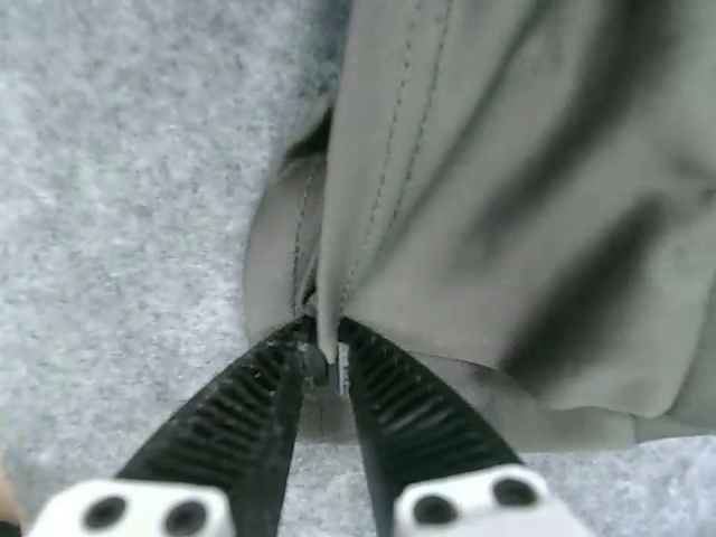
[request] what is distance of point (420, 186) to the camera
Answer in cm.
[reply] 11.6 centimeters.
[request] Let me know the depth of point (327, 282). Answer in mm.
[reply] 120 millimeters.
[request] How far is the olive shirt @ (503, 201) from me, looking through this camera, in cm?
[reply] 11.9 centimeters.
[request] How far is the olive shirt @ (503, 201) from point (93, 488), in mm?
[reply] 98 millimeters.
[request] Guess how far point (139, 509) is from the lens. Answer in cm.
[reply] 7.2 centimeters.
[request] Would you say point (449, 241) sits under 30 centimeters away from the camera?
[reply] Yep.
